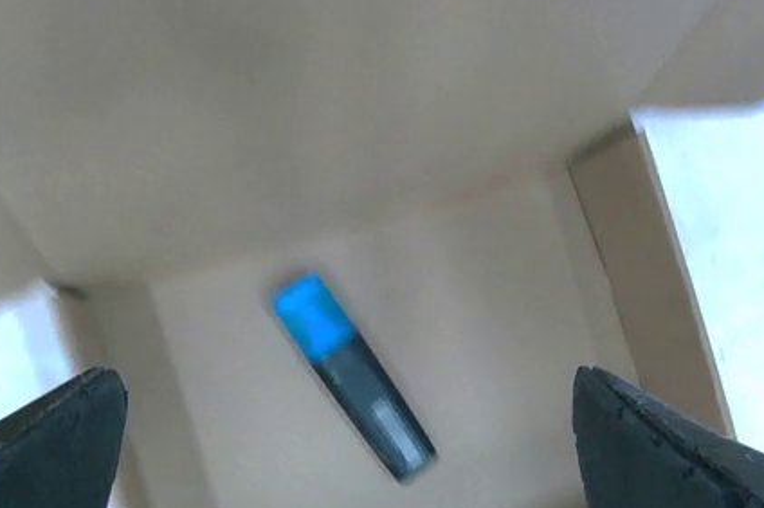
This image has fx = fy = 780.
[request] Tool tip moves 30 cm along its heading. Still short of the blue cap afterwards?
[reply] nope
[request] The gripper must shift which way to line up with the blue cap, left or right?
[reply] Left!
